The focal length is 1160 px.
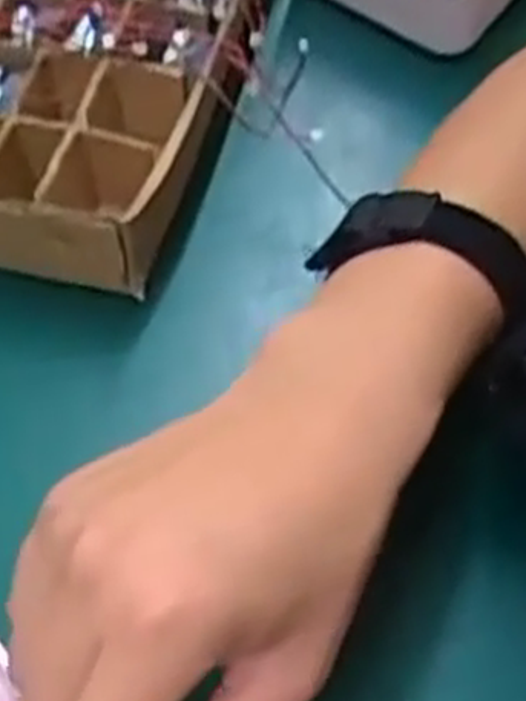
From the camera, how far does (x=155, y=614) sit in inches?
10.53

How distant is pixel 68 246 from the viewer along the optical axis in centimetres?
45.0

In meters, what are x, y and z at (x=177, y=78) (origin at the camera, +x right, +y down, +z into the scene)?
(-0.035, -0.108, 0.498)

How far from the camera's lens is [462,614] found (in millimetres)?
400

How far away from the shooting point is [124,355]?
485 mm

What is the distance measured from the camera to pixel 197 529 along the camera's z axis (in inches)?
11.00

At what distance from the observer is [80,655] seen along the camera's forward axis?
0.912ft

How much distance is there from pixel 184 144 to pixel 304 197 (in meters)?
0.064

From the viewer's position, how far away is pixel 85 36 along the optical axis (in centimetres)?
50.4

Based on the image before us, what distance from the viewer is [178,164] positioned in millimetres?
466

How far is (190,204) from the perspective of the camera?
0.483m

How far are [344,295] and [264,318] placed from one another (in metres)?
0.132

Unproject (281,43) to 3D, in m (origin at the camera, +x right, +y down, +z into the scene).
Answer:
(0.009, -0.139, 0.569)

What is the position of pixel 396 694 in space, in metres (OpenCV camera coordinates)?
(0.046, 0.117, 0.385)
